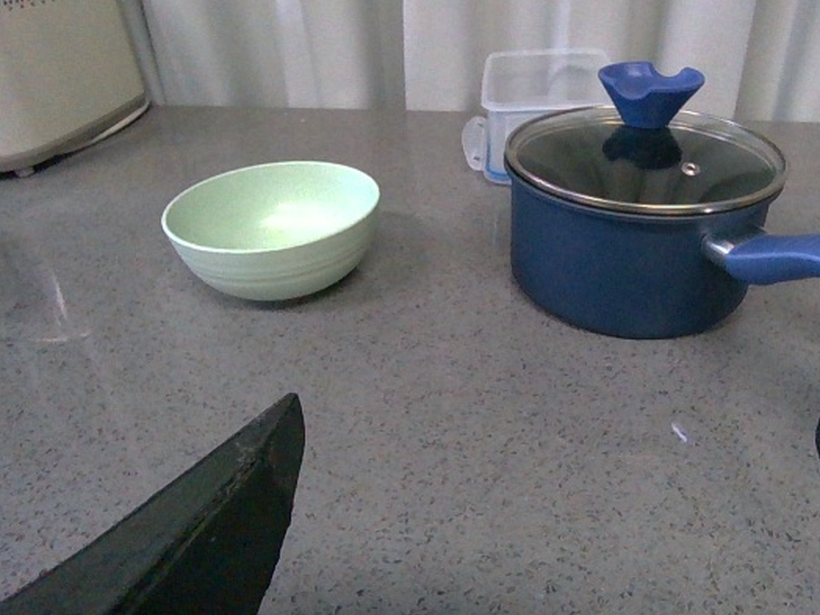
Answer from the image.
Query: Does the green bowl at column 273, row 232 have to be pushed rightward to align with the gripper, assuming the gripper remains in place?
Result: Yes
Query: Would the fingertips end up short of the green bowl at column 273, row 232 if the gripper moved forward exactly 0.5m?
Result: No
